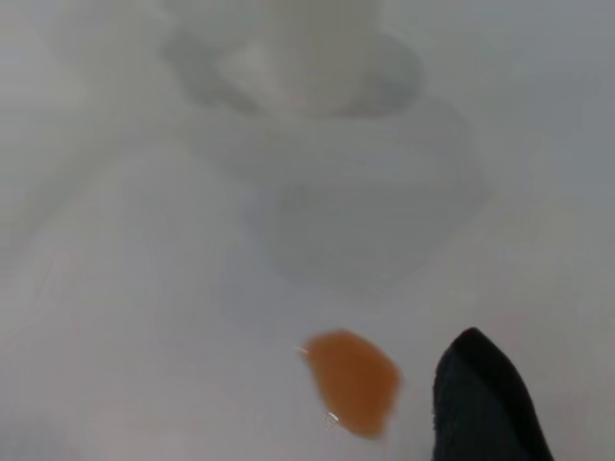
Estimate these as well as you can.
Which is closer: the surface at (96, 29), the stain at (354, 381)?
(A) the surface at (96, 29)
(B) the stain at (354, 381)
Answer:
B
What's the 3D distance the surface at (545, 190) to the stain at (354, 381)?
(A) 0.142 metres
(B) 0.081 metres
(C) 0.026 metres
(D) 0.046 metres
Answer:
A
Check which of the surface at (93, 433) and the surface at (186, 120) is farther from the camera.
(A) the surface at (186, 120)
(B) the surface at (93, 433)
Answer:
A
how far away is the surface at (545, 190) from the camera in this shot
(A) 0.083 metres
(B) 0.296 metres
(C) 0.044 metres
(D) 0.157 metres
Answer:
B
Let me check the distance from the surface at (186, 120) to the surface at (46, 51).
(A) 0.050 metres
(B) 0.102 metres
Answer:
B
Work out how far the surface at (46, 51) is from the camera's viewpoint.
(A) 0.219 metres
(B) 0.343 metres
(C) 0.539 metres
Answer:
B
